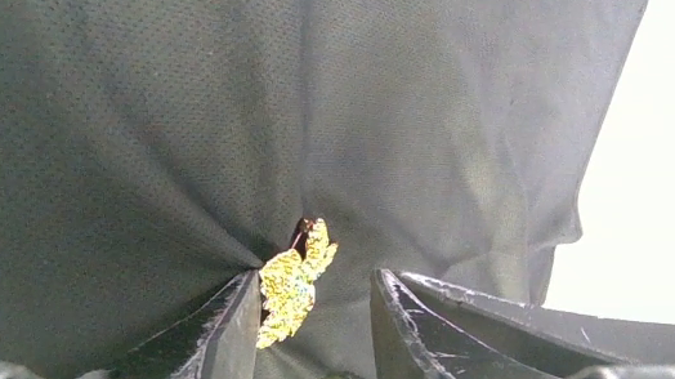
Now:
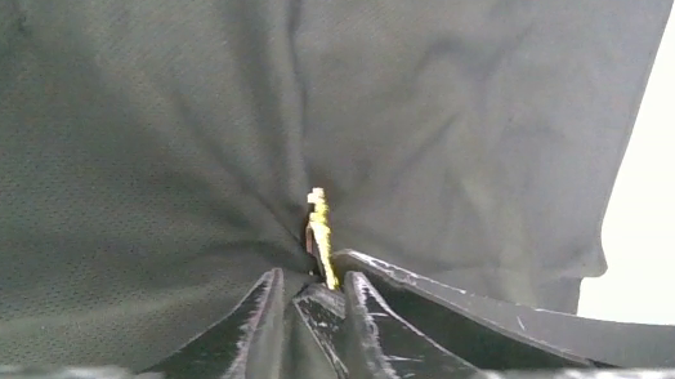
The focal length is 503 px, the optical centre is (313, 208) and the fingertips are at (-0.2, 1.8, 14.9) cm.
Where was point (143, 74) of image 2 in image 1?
[106, 100]
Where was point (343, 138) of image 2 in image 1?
[347, 152]
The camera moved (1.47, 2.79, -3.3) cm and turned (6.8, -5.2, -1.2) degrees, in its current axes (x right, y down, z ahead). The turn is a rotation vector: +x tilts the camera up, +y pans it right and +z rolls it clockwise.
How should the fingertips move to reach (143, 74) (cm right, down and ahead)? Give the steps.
In image 1: (106, 100)
Lens distortion: small
With the camera's turn undone = (106, 100) rotated by (-6.8, 5.2, 1.2) degrees = (162, 160)
Parallax in y = 160 - 74 = 86 px
Pixels from centre = 160 - 208 = -48 px
Depth = (focal length * move down - pixels from centre * move ahead) / parallax = (503 * 2.79 - (-48) * (-3.3)) / 86 = (1403.37 - 158.4) / 86 = 1244.97 / 86 = 14.5 cm
Right of the camera = (x - centre x) * depth / focal length = (143 - 313) * 14.5 / 503 = -4.9 cm
Down from the camera = (y - centre y) * depth / focal length = (74 - 208) * 14.5 / 503 = -3.9 cm
From the fingertips = (right, down, depth) - fingertips = (-4.9, -3.9, 14.5) - (-0.2, 1.8, 14.9) = (-4.7, -5.7, -0.4) cm
Would closing now pinch that exact spot? no
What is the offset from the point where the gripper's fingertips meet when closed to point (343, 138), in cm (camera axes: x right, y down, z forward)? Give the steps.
In image 1: (347, 152)
Lens distortion: small
With the camera's turn undone = (347, 152) rotated by (-6.8, 5.2, 1.2) degrees = (394, 213)
Parallax in y = 213 - 138 = 75 px
Pixels from centre = 213 - 208 = 5 px
Depth = (focal length * move down - pixels from centre * move ahead) / parallax = (503 * 2.79 - 5 * (-3.3)) / 75 = (1403.37 - (-16.5)) / 75 = 1419.87 / 75 = 18.9 cm
Right of the camera = (x - centre x) * depth / focal length = (343 - 313) * 18.9 / 503 = 1.1 cm
Down from the camera = (y - centre y) * depth / focal length = (138 - 208) * 18.9 / 503 = -2.6 cm
From the fingertips = (right, down, depth) - fingertips = (1.1, -2.6, 18.9) - (-0.2, 1.8, 14.9) = (1.3, -4.4, 4.0) cm
Would closing now pinch that exact spot? no
